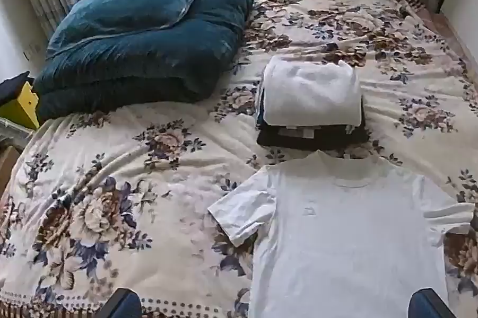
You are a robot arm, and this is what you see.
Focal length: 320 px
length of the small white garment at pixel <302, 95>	267 mm
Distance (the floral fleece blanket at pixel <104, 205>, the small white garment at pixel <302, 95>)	624 mm
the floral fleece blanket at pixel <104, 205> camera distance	824 mm
